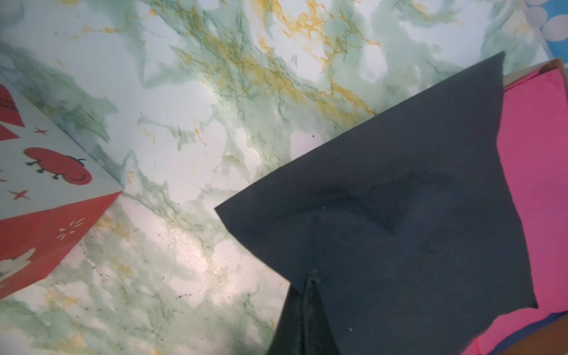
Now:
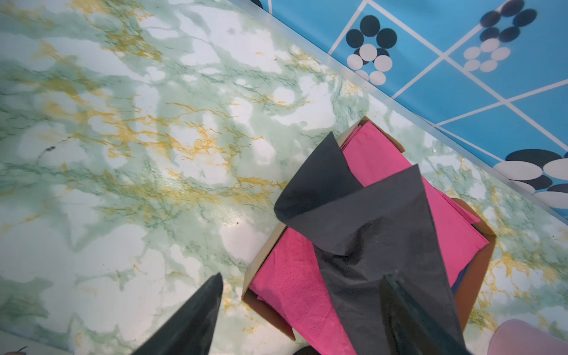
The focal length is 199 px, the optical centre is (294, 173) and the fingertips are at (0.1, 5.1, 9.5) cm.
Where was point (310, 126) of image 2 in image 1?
[443, 56]
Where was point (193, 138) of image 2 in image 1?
[299, 9]
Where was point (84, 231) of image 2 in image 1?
[158, 69]
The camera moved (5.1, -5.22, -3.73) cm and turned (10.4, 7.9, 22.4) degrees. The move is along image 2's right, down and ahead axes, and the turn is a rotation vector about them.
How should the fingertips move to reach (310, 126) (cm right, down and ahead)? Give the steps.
In image 1: (443, 56)
Lens distortion: small
Without the rotation = (443, 56) rotated by (-10.4, -7.9, -22.4) degrees = (354, 71)
Disparity in y = 71 - 126 = -55 px
Pixels from centre = 71 - 173 = -102 px
Depth = (focal length · move down - pixels from centre · move ahead) / disparity = (199 · (-5.22) - (-102) · (-3.73)) / (-55) = (-1038.78 - 380.46) / (-55) = -1419.24 / (-55) = 25.8 cm
Right of the camera ≈ 2.1 cm
Down from the camera ≈ -5.7 cm
Offset = (right, down, depth) - fingertips = (2.1, -5.7, 25.8) - (0.1, 5.1, 9.5) = (2.0, -10.8, 16.3) cm
Between the fingers? no
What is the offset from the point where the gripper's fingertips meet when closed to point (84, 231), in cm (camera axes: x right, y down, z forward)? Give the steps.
In image 1: (158, 69)
Lens distortion: small, but non-square pixels can throw off triangulation
Depth by eye ≈ 19.9 cm
Right of the camera ≈ -21.2 cm
Down from the camera ≈ 5.4 cm
Offset = (right, down, depth) - fingertips = (-21.2, 5.4, 19.9) - (0.1, 5.1, 9.5) = (-21.3, 0.3, 10.4) cm
Between the fingers? no
